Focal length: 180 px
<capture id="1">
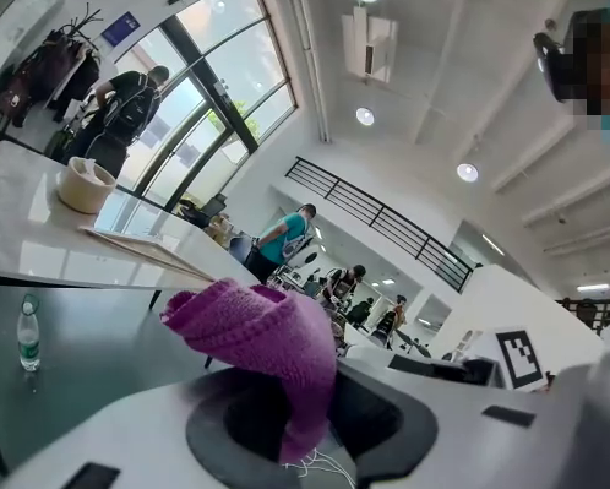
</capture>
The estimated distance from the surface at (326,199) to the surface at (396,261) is 2.7 m.
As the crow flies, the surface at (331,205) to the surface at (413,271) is 2.9 m.
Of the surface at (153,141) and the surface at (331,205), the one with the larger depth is the surface at (331,205).
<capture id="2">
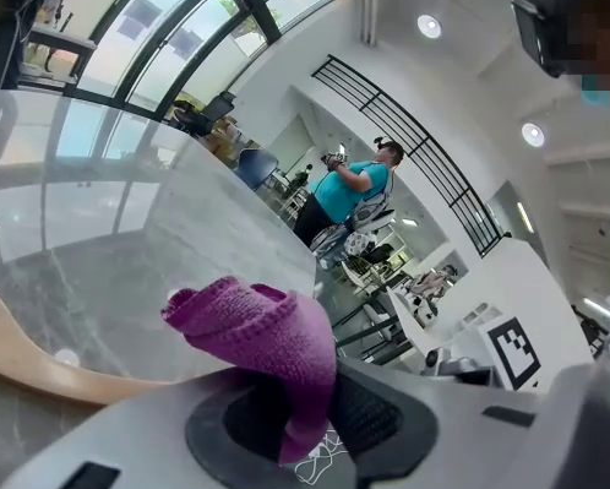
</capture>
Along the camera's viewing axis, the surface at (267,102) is 3.9 m out.
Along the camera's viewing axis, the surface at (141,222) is 0.2 m out.
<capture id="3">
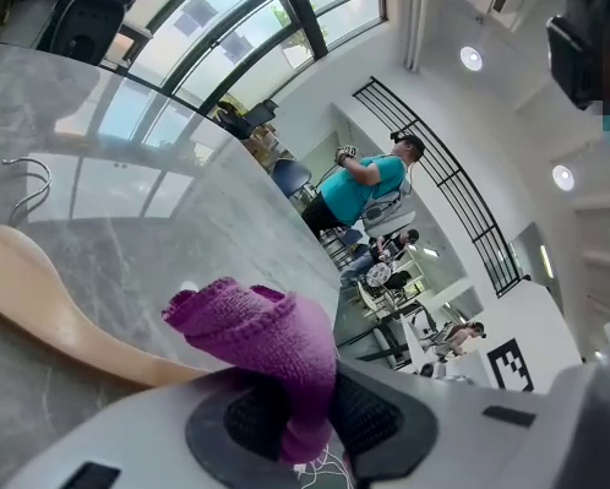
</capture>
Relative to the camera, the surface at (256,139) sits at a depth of 3.3 m.
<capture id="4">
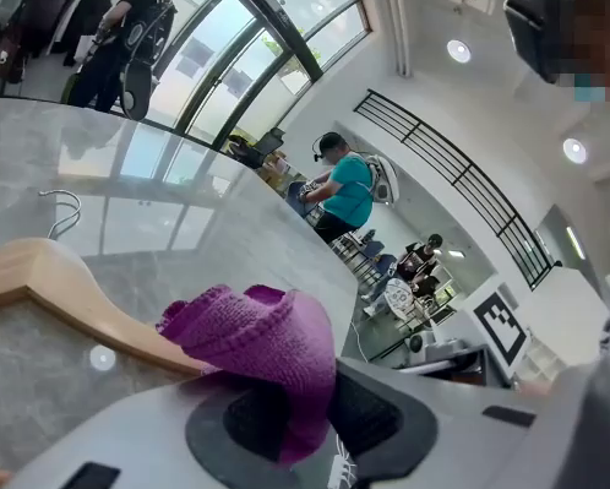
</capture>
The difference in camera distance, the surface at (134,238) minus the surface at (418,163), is -3.6 m.
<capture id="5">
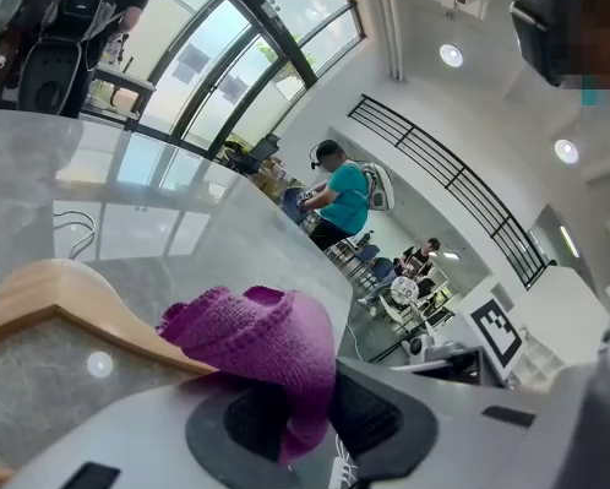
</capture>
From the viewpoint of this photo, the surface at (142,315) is 0.1 m away.
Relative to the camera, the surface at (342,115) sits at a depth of 4.6 m.
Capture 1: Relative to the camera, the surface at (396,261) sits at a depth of 4.6 m.
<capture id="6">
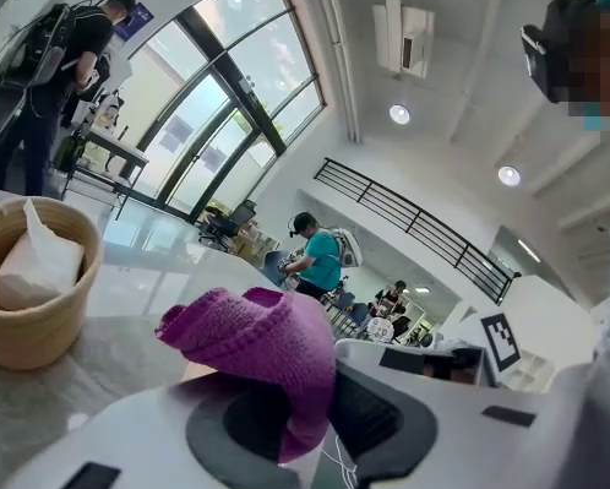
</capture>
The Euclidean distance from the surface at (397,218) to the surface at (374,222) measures 0.7 m.
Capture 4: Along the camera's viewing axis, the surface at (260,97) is 3.2 m out.
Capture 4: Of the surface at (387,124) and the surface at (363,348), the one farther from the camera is the surface at (387,124).
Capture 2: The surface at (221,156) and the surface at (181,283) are 3.8 m apart.
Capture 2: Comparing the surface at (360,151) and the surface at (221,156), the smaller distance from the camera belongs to the surface at (221,156).
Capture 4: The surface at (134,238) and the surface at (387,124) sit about 5.5 m from each other.
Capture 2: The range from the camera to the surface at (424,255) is 5.4 m.
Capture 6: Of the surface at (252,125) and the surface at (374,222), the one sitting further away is the surface at (374,222).
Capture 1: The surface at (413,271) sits 4.5 m from the camera.
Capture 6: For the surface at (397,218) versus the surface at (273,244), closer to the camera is the surface at (397,218).
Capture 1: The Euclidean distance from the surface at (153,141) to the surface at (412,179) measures 6.5 m.
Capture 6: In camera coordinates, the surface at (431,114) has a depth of 4.0 m.
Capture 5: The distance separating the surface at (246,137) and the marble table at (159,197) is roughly 4.2 m.
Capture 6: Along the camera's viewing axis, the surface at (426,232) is 4.4 m out.
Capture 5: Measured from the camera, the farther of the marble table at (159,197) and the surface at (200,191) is the surface at (200,191).
